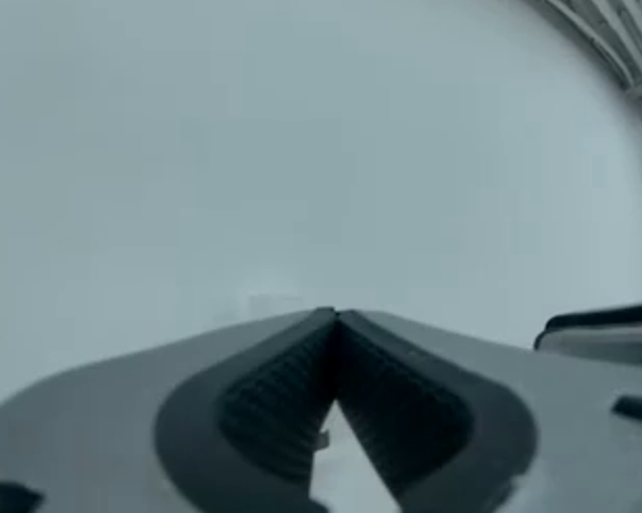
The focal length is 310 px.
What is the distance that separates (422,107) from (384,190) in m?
0.237

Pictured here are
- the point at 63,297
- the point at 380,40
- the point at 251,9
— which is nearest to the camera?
the point at 63,297

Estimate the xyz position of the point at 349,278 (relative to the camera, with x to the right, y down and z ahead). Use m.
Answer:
(0.042, 0.034, 0.484)

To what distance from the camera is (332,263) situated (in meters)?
0.472

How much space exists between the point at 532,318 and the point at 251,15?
923mm

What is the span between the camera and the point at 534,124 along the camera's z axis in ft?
2.799

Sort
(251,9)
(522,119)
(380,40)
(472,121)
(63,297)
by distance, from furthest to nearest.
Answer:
(522,119) → (472,121) → (380,40) → (251,9) → (63,297)

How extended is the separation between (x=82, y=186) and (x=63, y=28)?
0.786 feet

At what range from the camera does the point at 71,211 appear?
0.319 m

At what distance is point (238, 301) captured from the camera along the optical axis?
1.340ft

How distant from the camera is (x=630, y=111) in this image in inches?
78.66

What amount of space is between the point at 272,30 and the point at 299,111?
6.53 inches

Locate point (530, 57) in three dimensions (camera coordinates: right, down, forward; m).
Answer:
(0.871, -0.761, 0.943)

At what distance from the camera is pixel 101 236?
335 mm

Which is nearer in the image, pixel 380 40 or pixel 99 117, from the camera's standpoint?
pixel 99 117

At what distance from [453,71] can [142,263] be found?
31.34 inches

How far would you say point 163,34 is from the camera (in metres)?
0.362

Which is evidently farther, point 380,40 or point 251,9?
point 380,40

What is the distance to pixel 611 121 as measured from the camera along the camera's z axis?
144.9 cm

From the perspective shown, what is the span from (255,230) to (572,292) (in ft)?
3.214

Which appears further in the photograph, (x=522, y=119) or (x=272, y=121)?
(x=522, y=119)

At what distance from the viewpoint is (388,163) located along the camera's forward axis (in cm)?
53.6

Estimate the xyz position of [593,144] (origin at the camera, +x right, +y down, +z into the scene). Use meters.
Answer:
(1.325, -0.450, 1.149)
